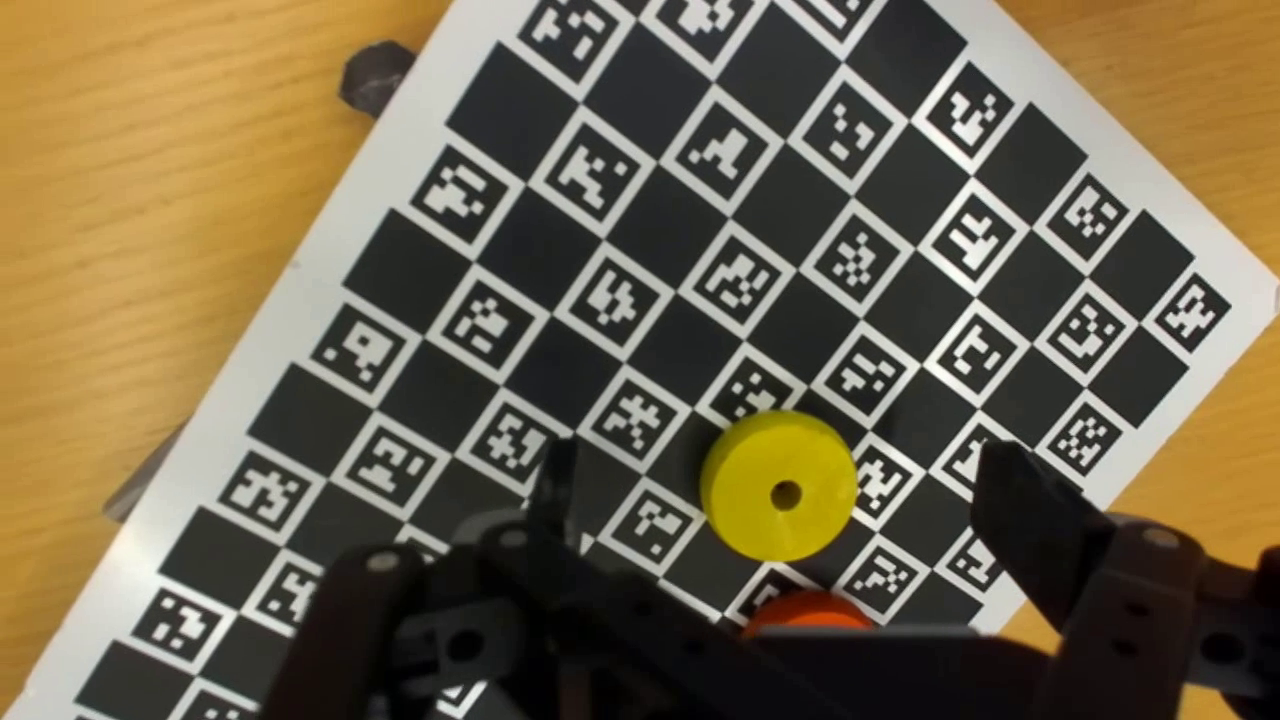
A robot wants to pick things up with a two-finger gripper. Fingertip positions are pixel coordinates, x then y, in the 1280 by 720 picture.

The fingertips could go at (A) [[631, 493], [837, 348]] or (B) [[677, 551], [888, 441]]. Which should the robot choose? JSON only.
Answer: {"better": "B", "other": "slips"}

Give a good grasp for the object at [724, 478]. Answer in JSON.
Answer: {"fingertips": [[672, 546], [874, 407]]}

